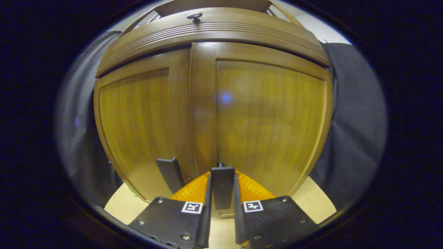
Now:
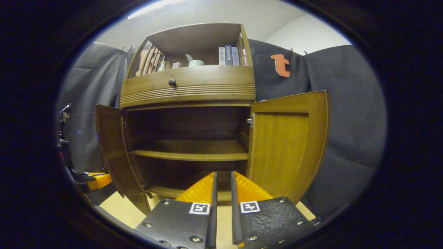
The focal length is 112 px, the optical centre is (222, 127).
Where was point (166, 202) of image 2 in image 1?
on the gripper
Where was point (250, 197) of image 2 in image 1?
on the gripper
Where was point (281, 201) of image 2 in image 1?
on the gripper
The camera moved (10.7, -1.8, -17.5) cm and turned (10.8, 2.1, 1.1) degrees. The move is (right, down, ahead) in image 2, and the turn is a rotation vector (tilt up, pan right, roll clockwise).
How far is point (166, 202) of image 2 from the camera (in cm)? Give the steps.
Same point in image 1: it moves with the camera, so can't triangulate
Depth by eye ≈ 6.0 cm
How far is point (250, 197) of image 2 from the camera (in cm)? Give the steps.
Same point in image 1: it moves with the camera, so can't triangulate
Depth by eye ≈ 7.9 cm
